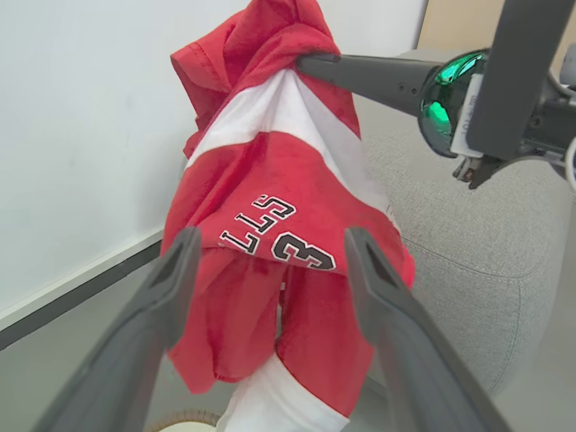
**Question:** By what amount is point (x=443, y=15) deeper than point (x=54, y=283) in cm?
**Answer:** approx. 57.0 cm

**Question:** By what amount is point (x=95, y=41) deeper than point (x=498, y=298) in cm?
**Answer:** approx. 13.6 cm

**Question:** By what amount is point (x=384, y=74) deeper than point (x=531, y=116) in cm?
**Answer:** approx. 4.0 cm

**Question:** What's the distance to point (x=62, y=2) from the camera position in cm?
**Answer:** approx. 47.0 cm

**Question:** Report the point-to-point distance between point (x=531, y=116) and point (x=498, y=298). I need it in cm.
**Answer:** approx. 27.8 cm

